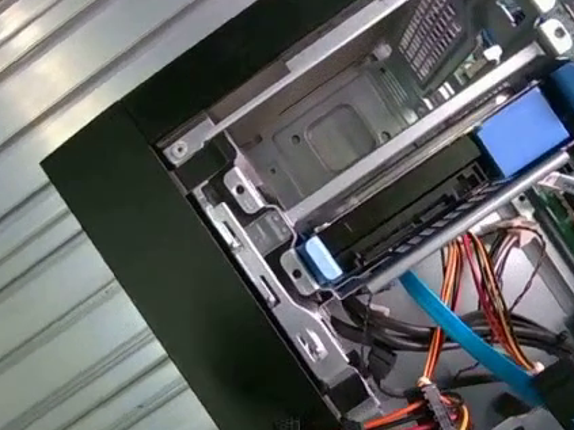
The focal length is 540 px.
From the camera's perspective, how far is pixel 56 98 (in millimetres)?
363

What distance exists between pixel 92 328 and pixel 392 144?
257mm

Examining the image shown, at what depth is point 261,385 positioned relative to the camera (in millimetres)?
176

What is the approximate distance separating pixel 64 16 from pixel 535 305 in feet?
1.186

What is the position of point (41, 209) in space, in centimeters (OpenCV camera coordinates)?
(-16.8, -0.4, 36.3)

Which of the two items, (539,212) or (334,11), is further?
(539,212)

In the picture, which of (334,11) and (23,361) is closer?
(334,11)

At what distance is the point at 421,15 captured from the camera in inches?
10.68

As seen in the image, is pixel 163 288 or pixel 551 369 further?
pixel 163 288

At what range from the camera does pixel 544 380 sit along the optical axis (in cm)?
14.3

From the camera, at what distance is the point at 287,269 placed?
0.626ft

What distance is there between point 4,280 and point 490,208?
31.8 centimetres

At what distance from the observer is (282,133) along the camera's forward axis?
0.347 meters

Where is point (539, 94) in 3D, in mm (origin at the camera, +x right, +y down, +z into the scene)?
(87, -42, 188)

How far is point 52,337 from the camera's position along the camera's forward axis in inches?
14.14

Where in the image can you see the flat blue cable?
[467, 334]

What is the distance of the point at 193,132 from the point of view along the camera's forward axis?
7.25 inches

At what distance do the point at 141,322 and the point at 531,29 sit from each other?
0.282 m
